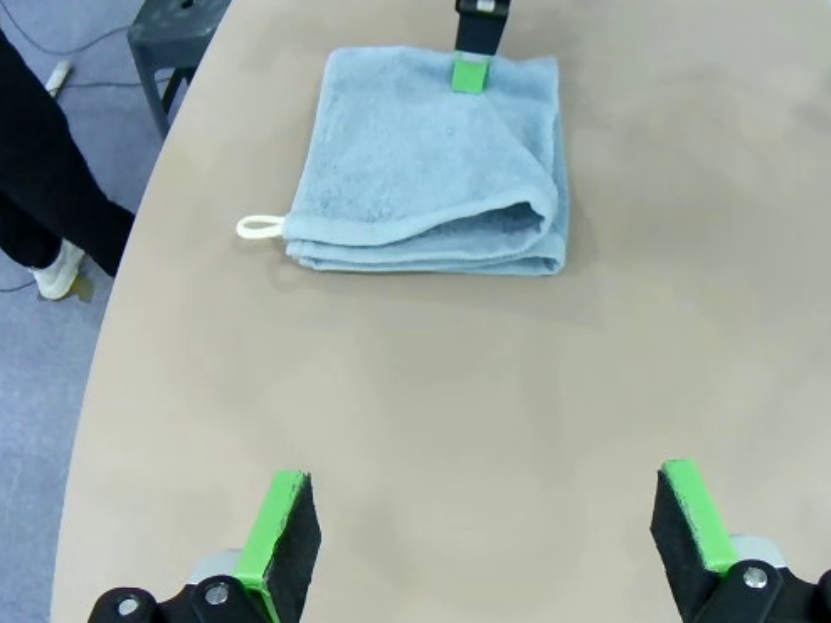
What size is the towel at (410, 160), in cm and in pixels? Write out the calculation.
Actual span ≈ 17.1 cm
Endpoints: (308, 158), (564, 163)
Apparent span = sqrt((564 - 308)^2 + (163 - 158)^2) = 256 px
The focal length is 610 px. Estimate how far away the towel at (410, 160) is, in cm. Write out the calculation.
Depth = focal length * actual span / apparent span = 610 * 17.1 / 256 = 40.7 cm
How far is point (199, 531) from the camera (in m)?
0.307
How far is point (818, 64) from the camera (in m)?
0.475
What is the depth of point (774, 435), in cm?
34.1
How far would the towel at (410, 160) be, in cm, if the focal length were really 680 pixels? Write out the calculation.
Depth = focal length * actual span / apparent span = 680 * 17.1 / 256 = 45.4 cm
